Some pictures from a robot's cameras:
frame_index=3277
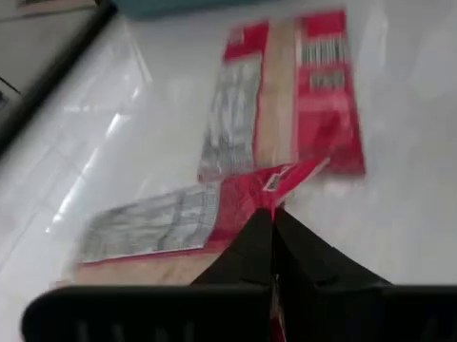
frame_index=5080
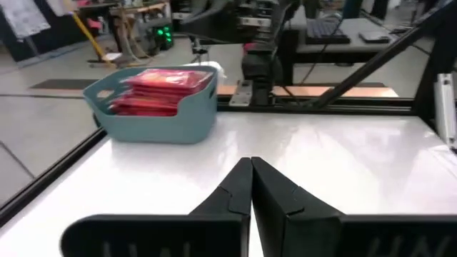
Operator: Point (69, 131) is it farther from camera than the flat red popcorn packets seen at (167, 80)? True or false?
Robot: True.
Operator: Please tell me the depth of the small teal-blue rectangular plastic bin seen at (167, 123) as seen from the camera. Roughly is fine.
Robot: Looks like 456 millimetres.
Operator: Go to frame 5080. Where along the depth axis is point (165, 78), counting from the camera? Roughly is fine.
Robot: 502 millimetres.
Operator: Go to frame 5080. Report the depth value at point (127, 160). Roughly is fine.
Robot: 469 millimetres, roughly.
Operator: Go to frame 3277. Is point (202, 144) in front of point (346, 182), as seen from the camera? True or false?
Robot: False.
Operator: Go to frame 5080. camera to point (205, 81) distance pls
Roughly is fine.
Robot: Point (205, 81) sits about 512 millimetres away.
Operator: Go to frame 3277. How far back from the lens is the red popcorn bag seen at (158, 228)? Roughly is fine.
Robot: I'd estimate 184 millimetres.
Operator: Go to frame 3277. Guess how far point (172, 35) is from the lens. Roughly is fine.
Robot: That's 330 millimetres.
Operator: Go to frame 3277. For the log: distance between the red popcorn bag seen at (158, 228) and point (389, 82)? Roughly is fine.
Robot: Close to 179 millimetres.
